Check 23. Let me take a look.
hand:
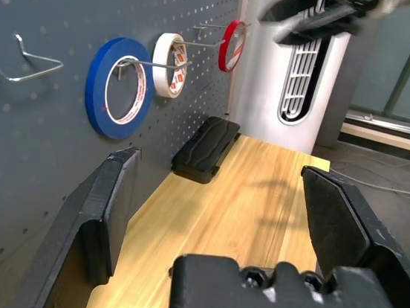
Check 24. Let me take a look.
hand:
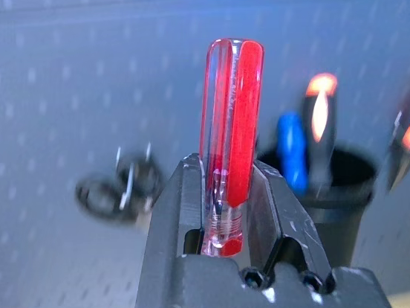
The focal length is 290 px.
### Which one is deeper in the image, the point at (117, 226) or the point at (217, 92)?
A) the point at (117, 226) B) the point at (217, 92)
A

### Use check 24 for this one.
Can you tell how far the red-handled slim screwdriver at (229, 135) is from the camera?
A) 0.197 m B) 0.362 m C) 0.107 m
C

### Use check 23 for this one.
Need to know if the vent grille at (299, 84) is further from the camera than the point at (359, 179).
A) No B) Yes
A

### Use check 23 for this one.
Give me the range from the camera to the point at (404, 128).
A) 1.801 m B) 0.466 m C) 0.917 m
A

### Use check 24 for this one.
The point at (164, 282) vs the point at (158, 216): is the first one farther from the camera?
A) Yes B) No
B

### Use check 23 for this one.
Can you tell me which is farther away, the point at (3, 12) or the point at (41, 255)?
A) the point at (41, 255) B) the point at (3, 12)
B

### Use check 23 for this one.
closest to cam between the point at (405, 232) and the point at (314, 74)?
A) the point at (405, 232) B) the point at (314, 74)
B

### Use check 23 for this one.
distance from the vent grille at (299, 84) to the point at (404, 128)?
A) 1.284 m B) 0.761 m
A

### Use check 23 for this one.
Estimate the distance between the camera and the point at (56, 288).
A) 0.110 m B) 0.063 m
B

